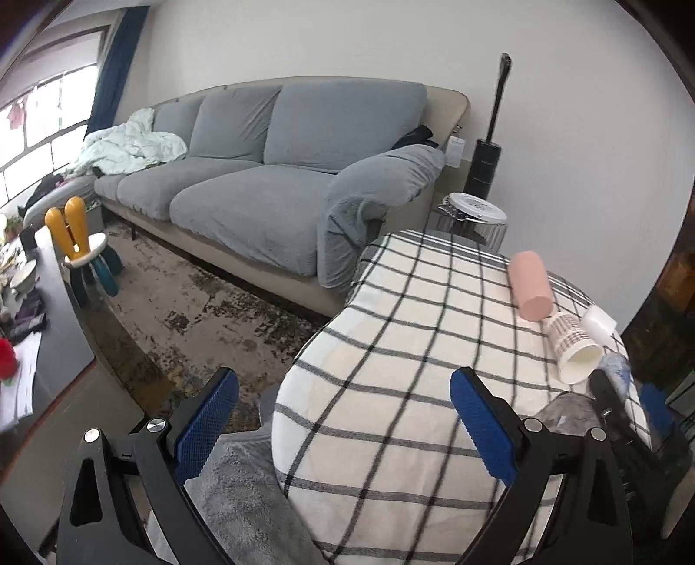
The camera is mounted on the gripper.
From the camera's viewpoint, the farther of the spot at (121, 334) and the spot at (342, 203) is the spot at (121, 334).
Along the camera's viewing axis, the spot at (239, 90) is 116.5 cm out.
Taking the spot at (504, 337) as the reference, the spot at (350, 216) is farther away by 18.2 cm.
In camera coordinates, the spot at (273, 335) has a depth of 89.1 cm.
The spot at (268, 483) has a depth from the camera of 16.1 cm.
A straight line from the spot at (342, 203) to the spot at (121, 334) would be 97.0 cm long.
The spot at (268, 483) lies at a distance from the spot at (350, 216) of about 45.6 cm.
